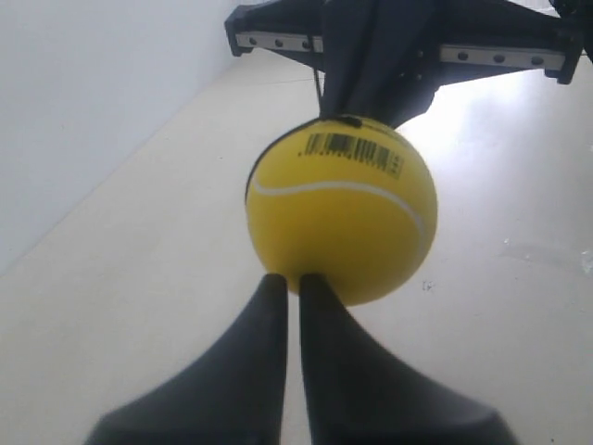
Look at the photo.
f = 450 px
lens-to-ball at (340, 222) distance (inches) ... 4.8
the surface at (286, 215) camera range (inches) ... 4.9
the surface at (550, 151) camera depth (inches) ... 20.3
the surface at (282, 281) camera depth (inches) ... 4.2
